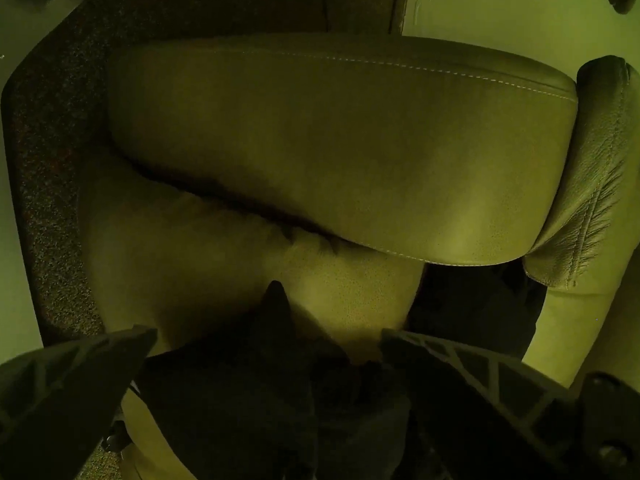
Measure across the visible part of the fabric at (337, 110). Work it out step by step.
Physical size: about 13.0 cm
Opposite edges: (312, 223), (355, 36)
Apparent size = sqrt((355 - 312)^2 + (223 - 36)^2) = 192 px
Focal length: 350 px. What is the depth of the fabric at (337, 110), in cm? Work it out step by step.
Depth = focal length * physical size / apparent size = 350 * 13.0 / 192 = 23.7 cm
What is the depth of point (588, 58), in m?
0.859
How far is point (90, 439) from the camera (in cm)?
7.7
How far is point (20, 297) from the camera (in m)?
0.431
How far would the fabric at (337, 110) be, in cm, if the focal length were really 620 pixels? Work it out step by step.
Depth = focal length * physical size / apparent size = 620 * 13.0 / 192 = 42.0 cm
